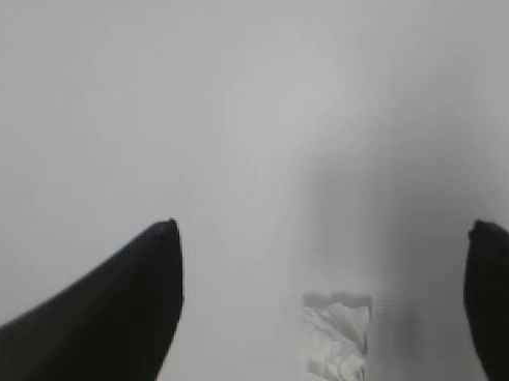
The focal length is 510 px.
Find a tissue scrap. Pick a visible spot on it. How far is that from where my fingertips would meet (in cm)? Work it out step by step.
Where the fingertips would meet: at (324, 264), depth ≈ 12.0 cm
Tissue scrap: at (334, 331), depth ≈ 33.2 cm
Forward = object depth − fingertip depth = 33.2 − 12.0 = 21.2 cm
Right of the fingertips ≈ 1.0 cm
Down from the fingertips ≈ 10.1 cm
Distance = √(forward² + right² + down²) = √(21.2² + 1.0² + 10.1²) = 23.5 cm
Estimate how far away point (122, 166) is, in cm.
35.2
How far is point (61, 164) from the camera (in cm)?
35.7
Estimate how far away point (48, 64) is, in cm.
36.1
